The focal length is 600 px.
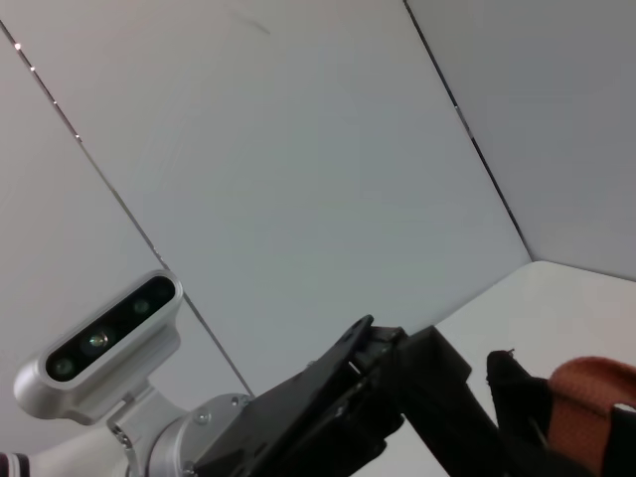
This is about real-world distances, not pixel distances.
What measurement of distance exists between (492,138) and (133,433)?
60.5cm

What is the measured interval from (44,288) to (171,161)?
0.672 ft

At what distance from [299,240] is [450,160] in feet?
0.768

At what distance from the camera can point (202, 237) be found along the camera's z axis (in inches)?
29.02

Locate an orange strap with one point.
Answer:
[591,397]

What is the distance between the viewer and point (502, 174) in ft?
2.629

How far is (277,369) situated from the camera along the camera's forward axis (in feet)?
2.583

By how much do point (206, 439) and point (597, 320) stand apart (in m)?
0.497

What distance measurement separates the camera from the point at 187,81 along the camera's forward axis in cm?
70.9

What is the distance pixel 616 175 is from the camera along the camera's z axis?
23.60 inches

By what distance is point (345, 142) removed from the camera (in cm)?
77.2

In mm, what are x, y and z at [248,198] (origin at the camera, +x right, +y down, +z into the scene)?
(-94, -52, 747)

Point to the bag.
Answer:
(517, 388)

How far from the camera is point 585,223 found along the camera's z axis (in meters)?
0.694

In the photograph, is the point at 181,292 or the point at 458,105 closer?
the point at 181,292

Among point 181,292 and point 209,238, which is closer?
point 181,292

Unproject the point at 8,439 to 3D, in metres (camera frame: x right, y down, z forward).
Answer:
(-0.363, 0.229, 0.696)

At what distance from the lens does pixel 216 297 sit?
0.752 metres

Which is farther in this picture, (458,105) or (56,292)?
(458,105)
